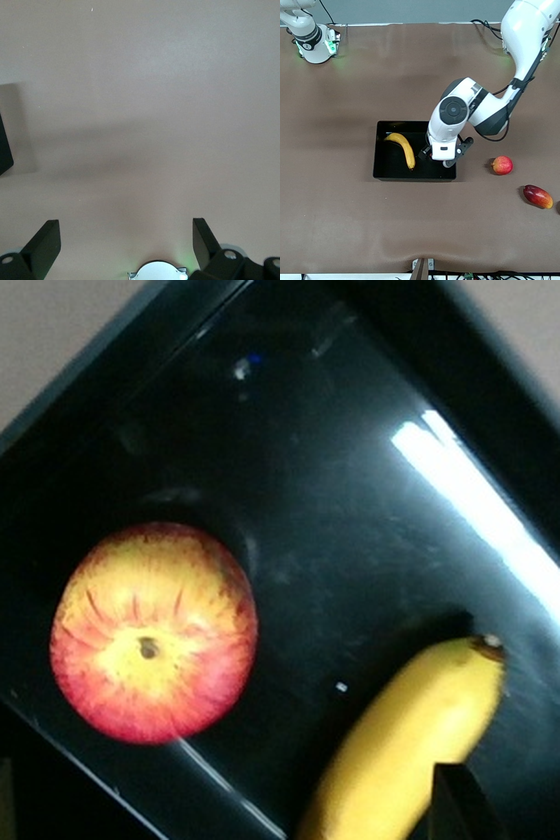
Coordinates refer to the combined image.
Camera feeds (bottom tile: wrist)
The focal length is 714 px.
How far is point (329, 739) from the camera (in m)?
0.313
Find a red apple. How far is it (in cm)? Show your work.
Location: (156, 631)
Edges: (153, 523), (153, 743)
Size in the image = 743 − 523 = 220 px
Real size ≈ 7.2 cm
Distance = focal length × real size ÷ size in the image = 714 × 7.2 ÷ 220 = 23.4 cm
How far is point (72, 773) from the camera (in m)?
0.313
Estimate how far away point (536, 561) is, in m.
0.292
